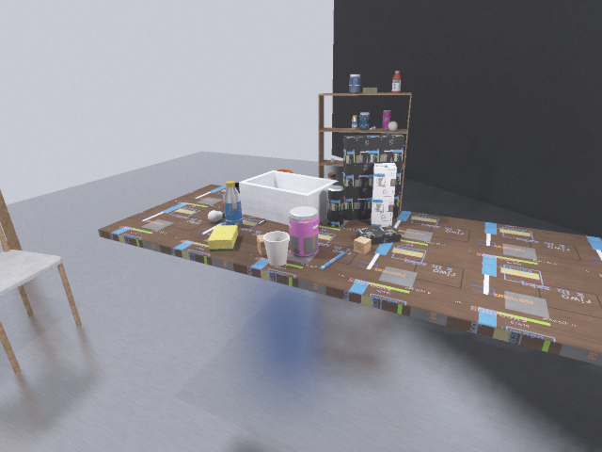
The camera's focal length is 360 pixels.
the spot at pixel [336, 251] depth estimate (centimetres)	104.2
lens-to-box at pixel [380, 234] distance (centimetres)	107.2
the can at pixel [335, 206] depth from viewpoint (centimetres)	117.1
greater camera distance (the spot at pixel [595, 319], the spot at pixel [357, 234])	spot at pixel [357, 234]
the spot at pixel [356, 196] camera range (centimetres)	123.1
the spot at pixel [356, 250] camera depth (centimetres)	103.4
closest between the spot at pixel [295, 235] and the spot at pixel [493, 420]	spot at pixel [295, 235]
